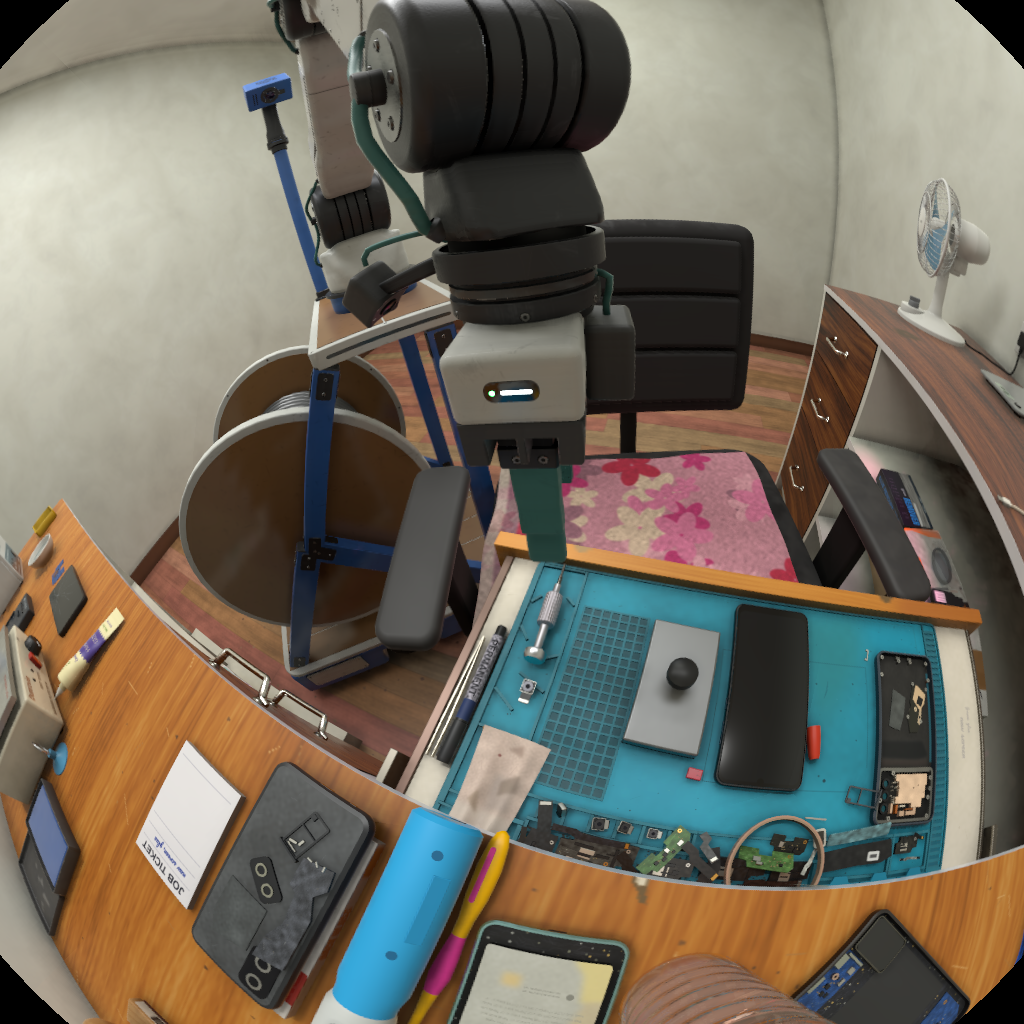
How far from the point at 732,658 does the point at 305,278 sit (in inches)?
112.27

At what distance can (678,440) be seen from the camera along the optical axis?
60.67 inches

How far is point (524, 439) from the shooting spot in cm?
14.8

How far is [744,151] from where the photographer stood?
1.300 m

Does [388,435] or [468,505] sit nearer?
[388,435]

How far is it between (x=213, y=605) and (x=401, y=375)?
5.617 ft

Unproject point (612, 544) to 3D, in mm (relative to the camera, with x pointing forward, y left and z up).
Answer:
(616, -155, -50)

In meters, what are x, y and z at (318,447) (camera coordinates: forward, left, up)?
(0.599, 0.310, 0.103)

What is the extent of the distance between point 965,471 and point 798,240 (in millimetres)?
1821

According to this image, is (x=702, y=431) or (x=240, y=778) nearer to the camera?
(x=240, y=778)

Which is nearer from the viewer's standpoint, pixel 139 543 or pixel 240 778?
pixel 240 778

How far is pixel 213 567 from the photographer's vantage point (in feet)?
2.218

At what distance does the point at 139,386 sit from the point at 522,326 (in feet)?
7.181

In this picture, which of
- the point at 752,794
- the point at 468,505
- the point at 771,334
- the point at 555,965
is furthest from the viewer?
the point at 771,334

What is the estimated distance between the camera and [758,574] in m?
0.528

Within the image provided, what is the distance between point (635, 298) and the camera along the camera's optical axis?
581 mm

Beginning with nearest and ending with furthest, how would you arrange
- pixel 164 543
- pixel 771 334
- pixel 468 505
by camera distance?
pixel 468 505 < pixel 164 543 < pixel 771 334

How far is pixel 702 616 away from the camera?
0.333 m

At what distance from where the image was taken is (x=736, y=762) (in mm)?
232

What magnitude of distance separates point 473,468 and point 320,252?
2.451m

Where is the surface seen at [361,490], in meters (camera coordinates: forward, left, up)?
(0.734, 0.284, 0.041)

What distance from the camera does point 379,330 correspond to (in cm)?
52.8

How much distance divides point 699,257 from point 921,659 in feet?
2.059
